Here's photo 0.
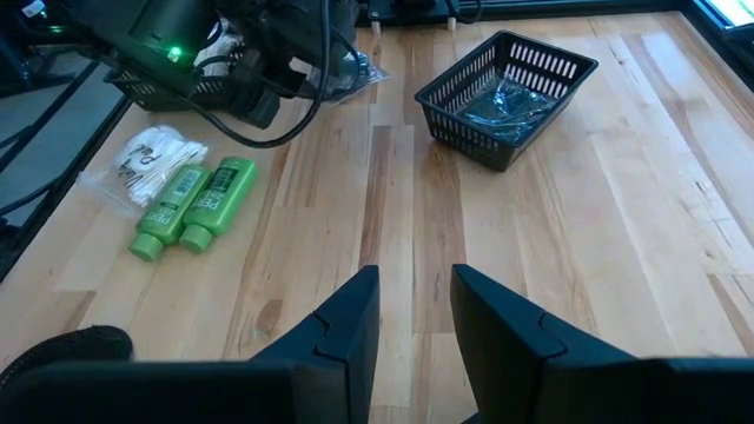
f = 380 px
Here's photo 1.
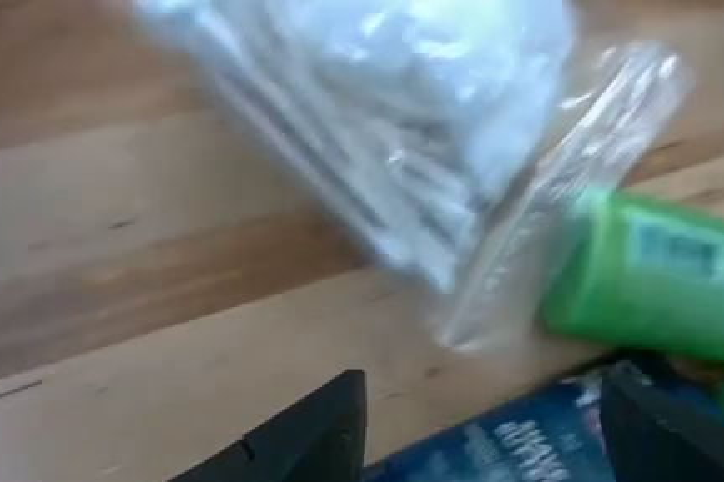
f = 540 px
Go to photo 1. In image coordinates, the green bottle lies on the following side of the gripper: right.
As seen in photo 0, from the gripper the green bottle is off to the left.
